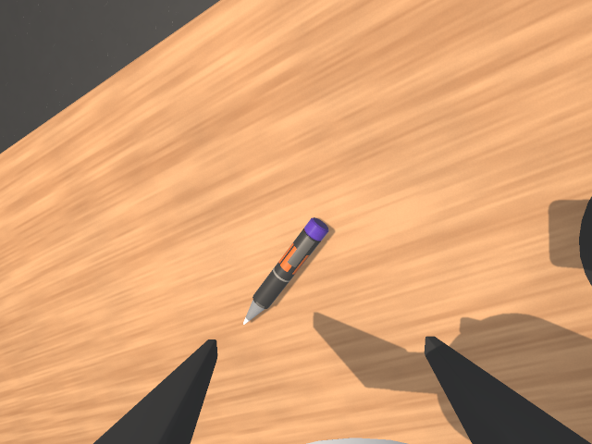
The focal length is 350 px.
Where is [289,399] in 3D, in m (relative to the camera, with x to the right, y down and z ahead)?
(-0.004, 0.128, 0.253)

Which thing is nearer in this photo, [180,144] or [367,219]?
[367,219]

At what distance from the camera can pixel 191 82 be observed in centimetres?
23.0

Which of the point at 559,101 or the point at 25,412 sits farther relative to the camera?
the point at 25,412

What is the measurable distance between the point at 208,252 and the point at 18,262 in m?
0.19

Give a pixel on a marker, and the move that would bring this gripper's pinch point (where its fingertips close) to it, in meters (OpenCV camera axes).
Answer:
(287,266), offset (-0.017, -0.029, 0.057)

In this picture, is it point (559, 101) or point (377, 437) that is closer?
point (559, 101)

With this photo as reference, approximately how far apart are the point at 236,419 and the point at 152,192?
0.18m

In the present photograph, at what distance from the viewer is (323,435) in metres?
0.25

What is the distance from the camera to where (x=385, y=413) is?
0.765ft

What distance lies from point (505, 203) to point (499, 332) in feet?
0.25

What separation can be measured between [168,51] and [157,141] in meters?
0.06

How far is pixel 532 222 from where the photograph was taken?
188 millimetres

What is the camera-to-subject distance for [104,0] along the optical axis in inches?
37.80

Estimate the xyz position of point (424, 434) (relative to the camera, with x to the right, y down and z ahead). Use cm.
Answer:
(8.4, 13.9, 22.8)

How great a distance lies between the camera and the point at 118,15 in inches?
37.64

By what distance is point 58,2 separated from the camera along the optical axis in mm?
1004

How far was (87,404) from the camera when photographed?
0.32m
